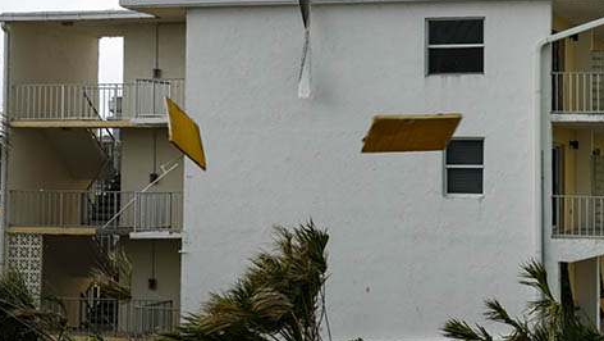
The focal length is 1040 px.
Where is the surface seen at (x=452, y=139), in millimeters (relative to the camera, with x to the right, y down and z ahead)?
(2882, -600, 19801)

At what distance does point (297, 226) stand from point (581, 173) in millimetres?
7178

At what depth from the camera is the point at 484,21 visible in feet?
64.3

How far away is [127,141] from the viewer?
2465 centimetres

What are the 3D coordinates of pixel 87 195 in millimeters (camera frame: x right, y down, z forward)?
(-5101, 586, 25582)

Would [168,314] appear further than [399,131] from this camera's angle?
Yes

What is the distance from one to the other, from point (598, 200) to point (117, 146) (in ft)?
39.8

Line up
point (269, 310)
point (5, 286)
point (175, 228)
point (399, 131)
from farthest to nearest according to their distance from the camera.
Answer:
point (175, 228)
point (399, 131)
point (5, 286)
point (269, 310)

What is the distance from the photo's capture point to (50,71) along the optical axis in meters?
25.6

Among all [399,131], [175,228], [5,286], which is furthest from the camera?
[175,228]

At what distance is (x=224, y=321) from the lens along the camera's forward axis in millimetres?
13255

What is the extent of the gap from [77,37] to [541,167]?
42.0 ft

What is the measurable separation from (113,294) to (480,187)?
7251 mm

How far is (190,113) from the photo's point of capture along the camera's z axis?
21387mm

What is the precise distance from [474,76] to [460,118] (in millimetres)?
1821

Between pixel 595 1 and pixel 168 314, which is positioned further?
pixel 168 314

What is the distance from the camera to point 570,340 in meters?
12.1

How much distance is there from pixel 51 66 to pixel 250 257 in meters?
8.10

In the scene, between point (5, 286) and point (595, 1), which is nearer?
point (5, 286)

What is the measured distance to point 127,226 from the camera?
23638 mm

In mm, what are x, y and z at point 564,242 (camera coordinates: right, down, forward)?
(4899, 1357, 19096)

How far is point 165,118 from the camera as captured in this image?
22.4 metres

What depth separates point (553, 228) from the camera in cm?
1966
